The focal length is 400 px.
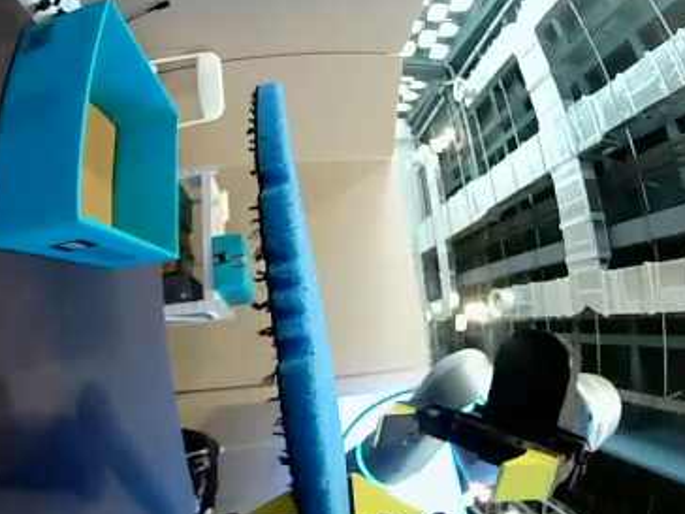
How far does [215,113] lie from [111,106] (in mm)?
1701

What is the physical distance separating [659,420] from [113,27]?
6001 millimetres

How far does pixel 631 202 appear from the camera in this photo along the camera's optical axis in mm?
4101

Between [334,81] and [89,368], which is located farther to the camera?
[334,81]

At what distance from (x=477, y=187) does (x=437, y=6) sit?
308.1cm

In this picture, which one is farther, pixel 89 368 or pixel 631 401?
pixel 631 401

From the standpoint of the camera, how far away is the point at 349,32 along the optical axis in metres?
2.105

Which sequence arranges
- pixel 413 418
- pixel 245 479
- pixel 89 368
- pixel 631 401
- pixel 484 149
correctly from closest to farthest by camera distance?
pixel 413 418 < pixel 89 368 < pixel 245 479 < pixel 631 401 < pixel 484 149

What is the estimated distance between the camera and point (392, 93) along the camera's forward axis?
252.9 centimetres

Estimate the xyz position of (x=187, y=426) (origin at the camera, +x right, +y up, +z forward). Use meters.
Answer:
(-0.924, -0.967, 2.062)

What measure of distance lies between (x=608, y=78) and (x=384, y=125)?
3.738 metres

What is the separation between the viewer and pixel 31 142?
32.5cm

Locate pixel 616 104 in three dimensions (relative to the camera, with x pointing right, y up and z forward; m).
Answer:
(3.175, 1.963, 3.661)

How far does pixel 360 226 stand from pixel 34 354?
235.1 centimetres

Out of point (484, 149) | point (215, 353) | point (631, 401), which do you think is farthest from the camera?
point (484, 149)

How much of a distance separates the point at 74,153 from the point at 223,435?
214.4cm

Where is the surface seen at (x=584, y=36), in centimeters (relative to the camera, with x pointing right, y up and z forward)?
(313.0, 309.7, 399.3)

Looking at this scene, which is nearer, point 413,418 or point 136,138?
point 413,418

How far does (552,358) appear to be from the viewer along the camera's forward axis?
260mm

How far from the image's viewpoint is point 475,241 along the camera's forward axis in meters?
7.017

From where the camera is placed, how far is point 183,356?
7.229 feet

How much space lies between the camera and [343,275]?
252.6 cm

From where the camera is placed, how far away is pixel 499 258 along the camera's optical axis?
6.547 meters
